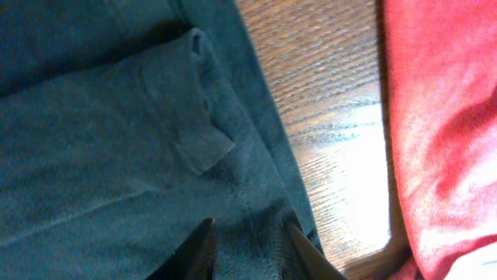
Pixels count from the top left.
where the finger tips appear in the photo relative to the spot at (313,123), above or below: below
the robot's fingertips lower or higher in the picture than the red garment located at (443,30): lower
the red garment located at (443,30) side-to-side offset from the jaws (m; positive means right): 0.078
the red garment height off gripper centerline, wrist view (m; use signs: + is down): -0.069
